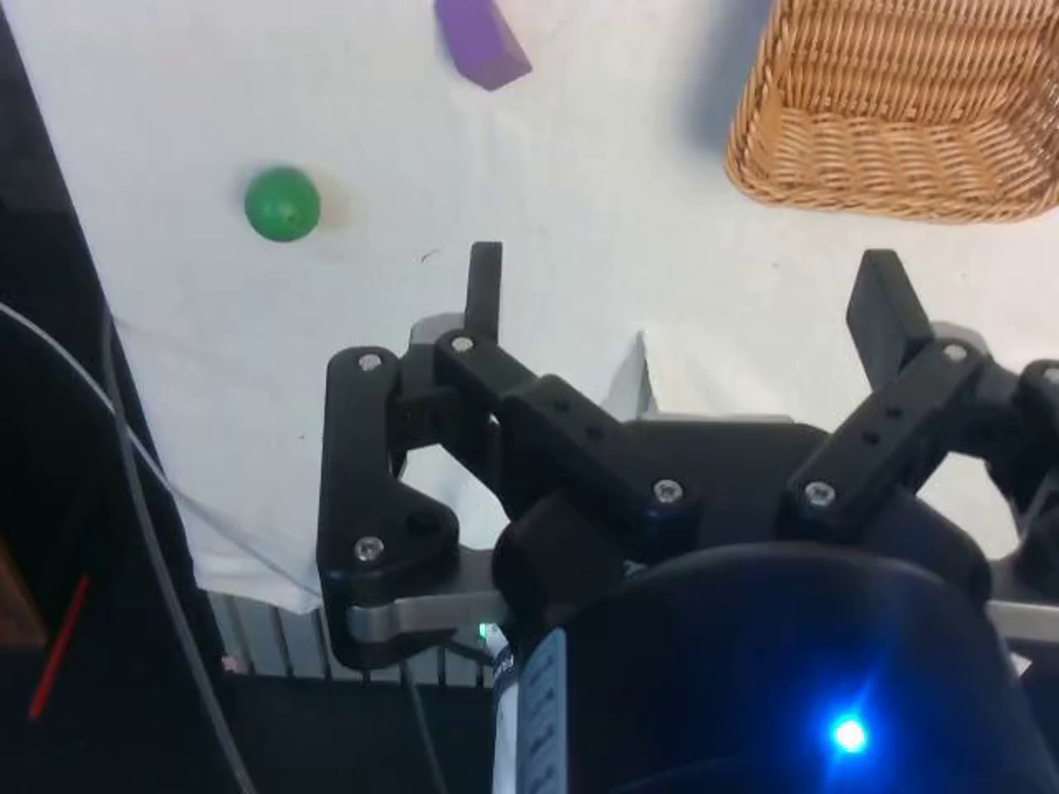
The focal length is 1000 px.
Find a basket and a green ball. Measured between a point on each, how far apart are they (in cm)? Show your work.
Basket: at (902, 108), depth ≈ 55.4 cm
Green ball: at (282, 205), depth ≈ 58.9 cm
Offset across the image ≈ 35.1 cm
Depth offset = 58.9 − 55.4 = 3.5 cm
Straight-line distance = √(offset across the image² + depth offset²) = √(35.1² + 3.5²) = 35.3 cm
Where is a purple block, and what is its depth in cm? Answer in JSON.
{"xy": [487, 50], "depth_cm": 51.9}
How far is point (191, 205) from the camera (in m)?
0.64
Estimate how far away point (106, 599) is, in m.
1.23
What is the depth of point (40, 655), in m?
1.19
